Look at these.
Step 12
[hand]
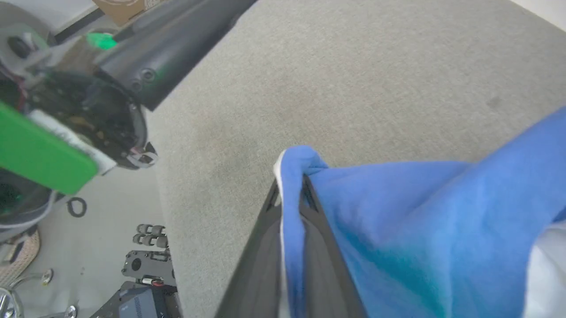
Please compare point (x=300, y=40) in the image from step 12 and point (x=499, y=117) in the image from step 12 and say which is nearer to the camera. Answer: point (x=499, y=117) in the image from step 12
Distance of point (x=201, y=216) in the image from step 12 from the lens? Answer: 201 millimetres
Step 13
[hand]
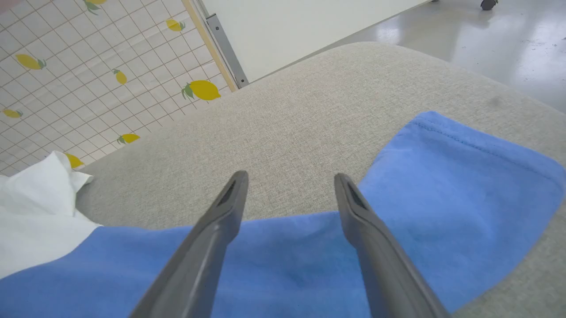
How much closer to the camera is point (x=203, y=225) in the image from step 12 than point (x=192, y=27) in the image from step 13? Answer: 447 millimetres
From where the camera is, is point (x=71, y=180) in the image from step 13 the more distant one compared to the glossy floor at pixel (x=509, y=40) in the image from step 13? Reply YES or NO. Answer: NO
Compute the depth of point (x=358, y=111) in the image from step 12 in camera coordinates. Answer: 197 millimetres
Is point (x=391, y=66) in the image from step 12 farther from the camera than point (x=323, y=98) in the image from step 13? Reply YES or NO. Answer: NO
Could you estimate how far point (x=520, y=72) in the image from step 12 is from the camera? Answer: 179 millimetres
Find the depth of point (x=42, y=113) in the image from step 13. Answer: 665 millimetres
